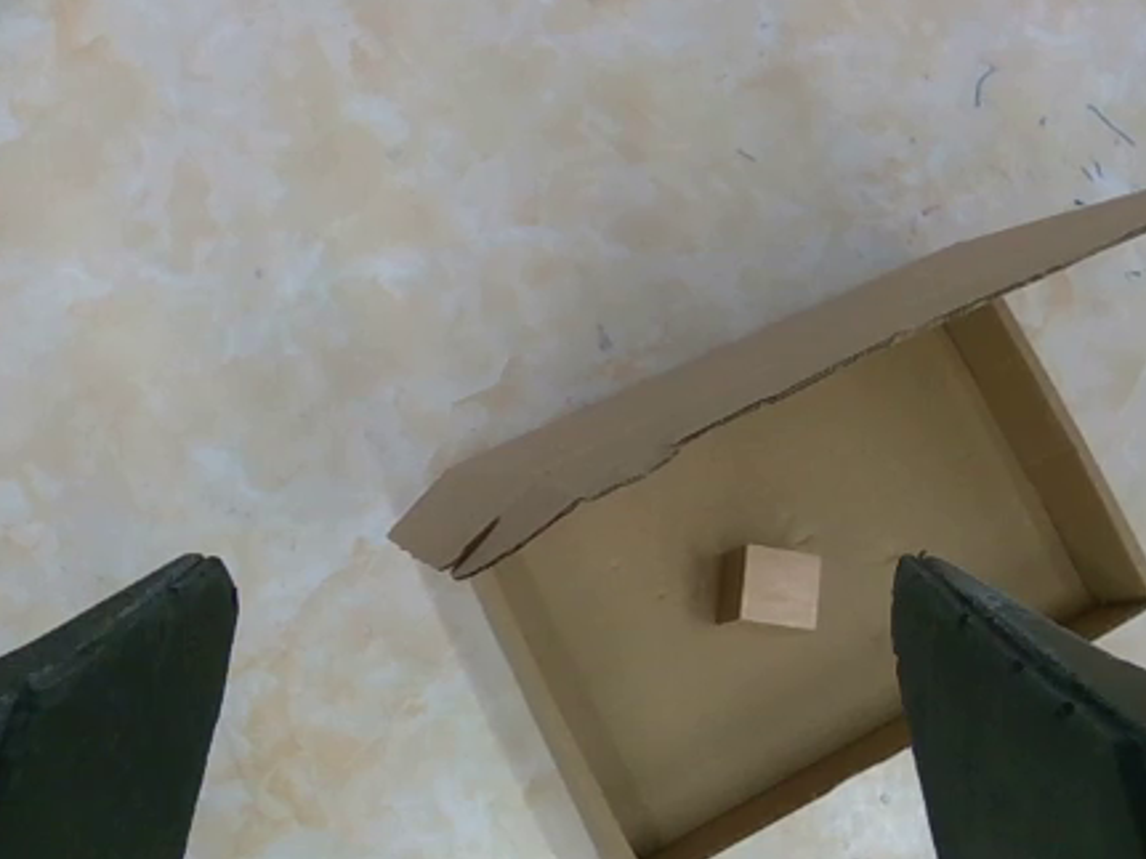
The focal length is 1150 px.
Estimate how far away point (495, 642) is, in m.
0.370
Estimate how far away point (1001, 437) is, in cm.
41.1
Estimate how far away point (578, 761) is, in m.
0.332
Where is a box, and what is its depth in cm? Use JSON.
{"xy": [857, 440], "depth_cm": 40.2}
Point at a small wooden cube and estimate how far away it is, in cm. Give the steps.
Position in the image: (769, 578)
Endpoints: (722, 583), (818, 590)
Span in the image = √((818 − 722)² + (590 − 583)²) = 96 px
Actual span ≈ 3.0 cm
Depth = focal length × actual span ÷ span in the image = 1150 × 3.0 ÷ 96 = 35.9 cm
